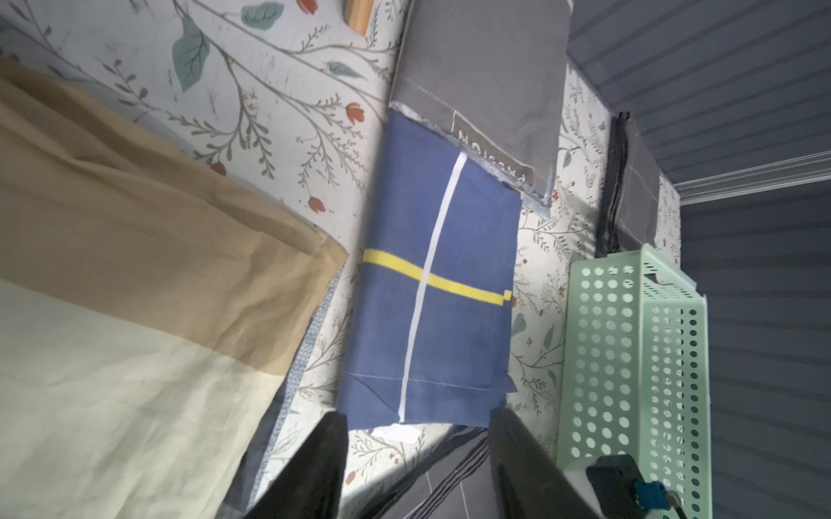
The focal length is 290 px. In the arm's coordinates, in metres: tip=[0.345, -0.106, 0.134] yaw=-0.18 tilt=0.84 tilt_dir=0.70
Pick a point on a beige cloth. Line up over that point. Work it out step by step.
Beige cloth: at (165, 280)
Where the gripper would land: (310, 364)
Offset right in the picture ≈ -0.075 m
Offset up in the picture ≈ 0.046 m
Picture right, in the arm's axes = (cos(yaw), sin(yaw)) = (cos(-0.18), sin(-0.18)) = (0.984, -0.179)
Picture up, in the arm's axes = (-sin(yaw), cos(yaw)) = (0.179, 0.984)
Move = offset right × picture right + offset up × picture up = -0.075 × (0.984, -0.179) + 0.046 × (0.179, 0.984) = (-0.066, 0.059) m
Target = tip + move = (0.345, -0.106) + (-0.066, 0.059) = (0.279, -0.047) m
Distance to move = √((-0.066)² + 0.059²) = 0.089 m
Lined up to begin with (within 0.02 m)? 0.089 ≥ 0.02, so no
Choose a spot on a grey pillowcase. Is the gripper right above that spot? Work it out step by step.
Grey pillowcase: at (480, 74)
Where the gripper would land: (310, 364)
Offset right in the picture ≈ 0.132 m
Offset up in the picture ≈ 0.231 m
Picture right, in the arm's axes = (cos(yaw), sin(yaw)) = (cos(-0.18), sin(-0.18)) = (0.984, -0.179)
Picture up, in the arm's axes = (-sin(yaw), cos(yaw)) = (0.179, 0.984)
Move = offset right × picture right + offset up × picture up = 0.132 × (0.984, -0.179) + 0.231 × (0.179, 0.984) = (0.171, 0.204) m
Target = tip + move = (0.345, -0.106) + (0.171, 0.204) = (0.516, 0.098) m
Distance to move = √(0.171² + 0.204²) = 0.266 m
Lined up (within 0.02 m)? 0.266 ≥ 0.02, so no
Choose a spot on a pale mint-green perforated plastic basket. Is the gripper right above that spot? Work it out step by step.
Pale mint-green perforated plastic basket: at (636, 386)
Where the gripper would land: (310, 364)
Offset right in the picture ≈ 0.297 m
Offset up in the picture ≈ -0.041 m
Picture right, in the arm's axes = (cos(yaw), sin(yaw)) = (cos(-0.18), sin(-0.18)) = (0.984, -0.179)
Picture up, in the arm's axes = (-sin(yaw), cos(yaw)) = (0.179, 0.984)
Move = offset right × picture right + offset up × picture up = 0.297 × (0.984, -0.179) + (-0.041) × (0.179, 0.984) = (0.285, -0.094) m
Target = tip + move = (0.345, -0.106) + (0.285, -0.094) = (0.630, -0.200) m
Distance to move = √(0.285² + (-0.094)²) = 0.300 m
Lined up (within 0.02 m)? 0.300 ≥ 0.02, so no
